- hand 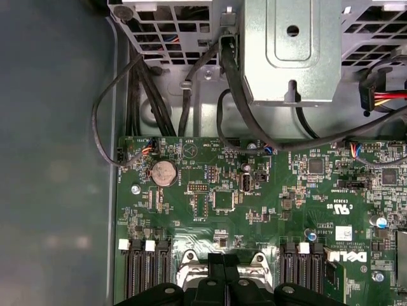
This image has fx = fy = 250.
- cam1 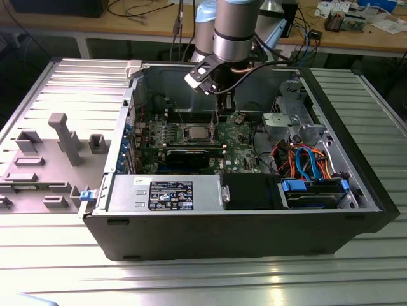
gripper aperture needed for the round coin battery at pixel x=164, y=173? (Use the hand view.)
0.8 inches

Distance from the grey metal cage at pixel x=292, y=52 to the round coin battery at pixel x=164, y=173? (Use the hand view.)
5.0 inches

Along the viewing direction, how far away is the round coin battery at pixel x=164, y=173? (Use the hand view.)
7.9 inches

